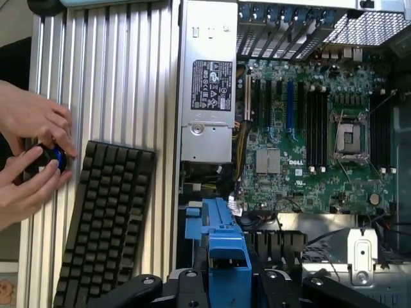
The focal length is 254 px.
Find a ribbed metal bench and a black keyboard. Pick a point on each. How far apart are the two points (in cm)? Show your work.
Ribbed metal bench: at (116, 77), depth ≈ 48.2 cm
Black keyboard: at (105, 218), depth ≈ 44.0 cm
Gap across the image ≈ 25.9 cm
Depth gap = 48.2 - 44.0 = 4.2 cm
Straight-line distance = √(gap across the image² + depth gap²) = √(25.9² + 4.2²) = 26.2 cm
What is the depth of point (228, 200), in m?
0.40
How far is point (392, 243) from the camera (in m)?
0.47
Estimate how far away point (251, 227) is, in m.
0.46
